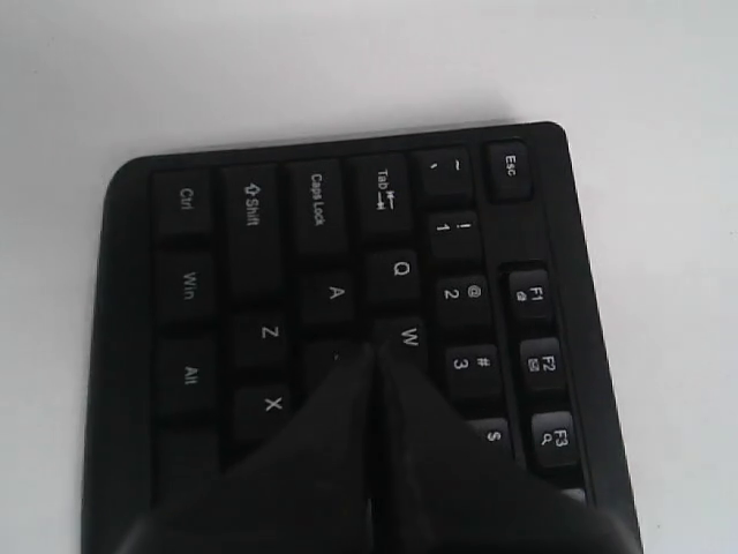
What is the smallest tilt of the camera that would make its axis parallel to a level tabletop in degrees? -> about 79 degrees
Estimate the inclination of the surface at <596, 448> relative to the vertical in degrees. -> about 86 degrees
